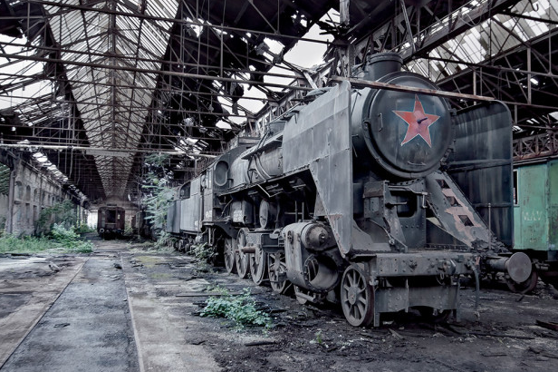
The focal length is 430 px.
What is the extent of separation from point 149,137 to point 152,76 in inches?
378

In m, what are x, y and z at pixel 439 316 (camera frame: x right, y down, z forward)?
(2.09, 1.69, 5.63)

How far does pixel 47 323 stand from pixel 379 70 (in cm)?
552

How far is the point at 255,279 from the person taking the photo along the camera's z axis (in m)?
8.95

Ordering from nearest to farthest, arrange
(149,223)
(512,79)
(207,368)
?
1. (207,368)
2. (512,79)
3. (149,223)

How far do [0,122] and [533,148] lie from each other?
26.0 metres

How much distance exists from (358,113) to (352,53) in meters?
7.29

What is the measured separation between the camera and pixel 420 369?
388 cm

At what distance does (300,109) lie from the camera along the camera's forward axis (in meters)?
6.88

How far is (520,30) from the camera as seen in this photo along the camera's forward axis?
14859 millimetres

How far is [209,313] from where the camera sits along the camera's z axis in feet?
20.2

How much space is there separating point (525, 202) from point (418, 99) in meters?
6.13

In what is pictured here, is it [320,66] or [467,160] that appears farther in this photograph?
[320,66]

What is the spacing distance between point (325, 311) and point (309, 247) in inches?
54.2

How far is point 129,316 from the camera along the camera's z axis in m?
6.11

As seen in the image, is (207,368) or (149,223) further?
(149,223)

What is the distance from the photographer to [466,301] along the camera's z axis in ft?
24.1

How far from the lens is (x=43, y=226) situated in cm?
3067

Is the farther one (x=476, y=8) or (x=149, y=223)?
(x=149, y=223)

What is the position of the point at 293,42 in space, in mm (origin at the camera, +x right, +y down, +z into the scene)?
(464, -4436, 13388)

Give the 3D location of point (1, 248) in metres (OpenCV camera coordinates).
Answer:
(-11.56, 2.58, 18.28)

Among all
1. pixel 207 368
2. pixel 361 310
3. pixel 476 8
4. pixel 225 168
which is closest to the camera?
pixel 207 368

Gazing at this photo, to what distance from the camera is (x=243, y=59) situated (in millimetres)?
15285
